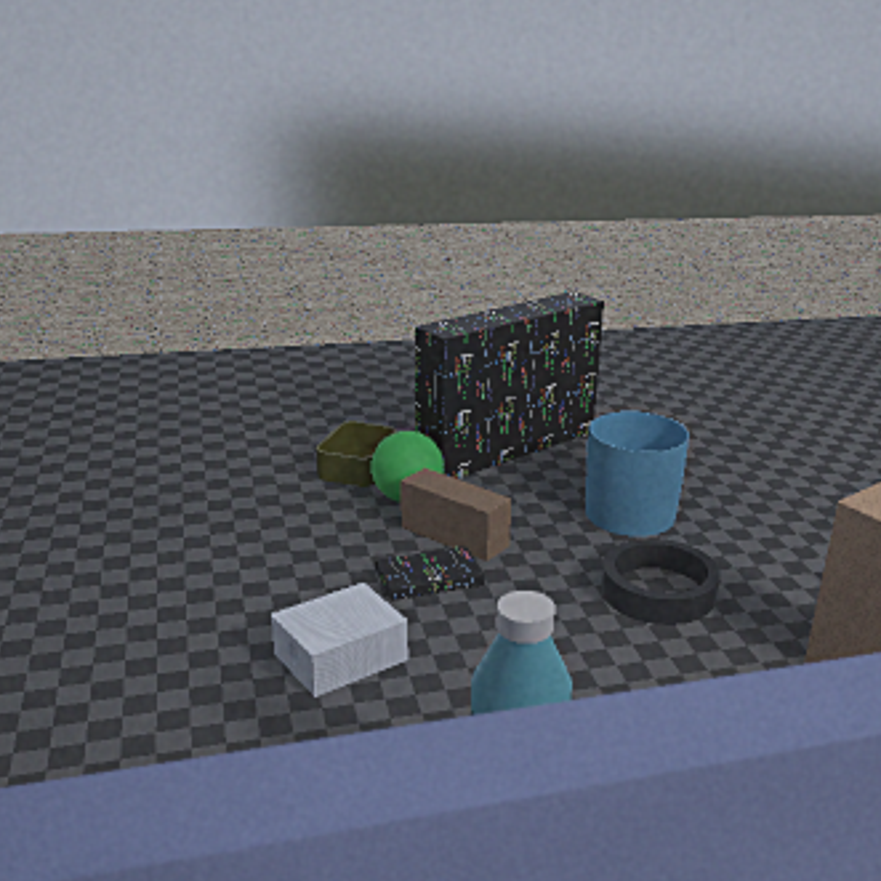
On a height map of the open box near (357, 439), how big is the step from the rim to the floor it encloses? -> about 1 in
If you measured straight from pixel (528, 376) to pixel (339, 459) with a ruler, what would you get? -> about 8 in
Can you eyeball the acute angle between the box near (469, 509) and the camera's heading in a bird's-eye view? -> about 52°
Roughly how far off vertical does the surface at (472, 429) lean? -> about 0°
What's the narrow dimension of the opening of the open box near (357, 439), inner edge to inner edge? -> about 2 in
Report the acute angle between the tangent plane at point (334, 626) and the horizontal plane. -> about 0°
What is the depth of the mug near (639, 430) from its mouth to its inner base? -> about 3 in
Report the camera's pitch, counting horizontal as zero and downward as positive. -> about 25°
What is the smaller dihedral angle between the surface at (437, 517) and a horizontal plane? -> about 90°
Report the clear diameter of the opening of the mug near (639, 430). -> about 3 in
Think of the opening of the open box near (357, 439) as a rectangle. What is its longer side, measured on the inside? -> about 3 in
